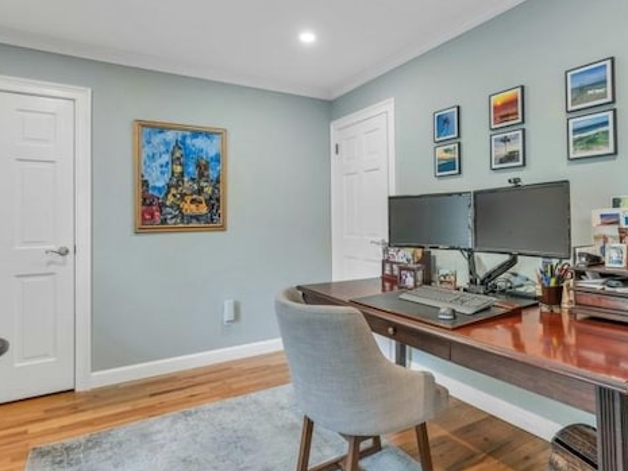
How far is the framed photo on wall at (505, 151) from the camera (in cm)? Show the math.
Edges: (506, 130), (506, 168)
Actual size ≈ 21.4 cm
Size in pixels = 168 − 130 = 38 px
Focal length ≈ 420 px
Distance from the camera = focal length × actual size ÷ size in pixels = 420 × 21.4 ÷ 38 = 236.5 cm
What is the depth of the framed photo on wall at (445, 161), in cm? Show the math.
Edges: (447, 143), (447, 176)
Actual size ≈ 21.9 cm
Size in pixels = 176 − 143 = 33 px
Distance from the camera = focal length × actual size ÷ size in pixels = 420 × 21.9 ÷ 33 = 278.7 cm
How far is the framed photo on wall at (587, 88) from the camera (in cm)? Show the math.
Edges: (613, 57), (566, 112)
Actual size ≈ 33.5 cm
Size in pixels = √((613 − 566)² + (112 − 57)²) = 72 px
Distance from the camera = focal length × actual size ÷ size in pixels = 420 × 33.5 ÷ 72 = 195.4 cm
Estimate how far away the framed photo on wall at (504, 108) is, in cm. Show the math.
Edges: (506, 89), (506, 127)
Actual size ≈ 21.3 cm
Size in pixels = 127 − 89 = 38 px
Distance from the camera = focal length × actual size ÷ size in pixels = 420 × 21.3 ÷ 38 = 235.4 cm
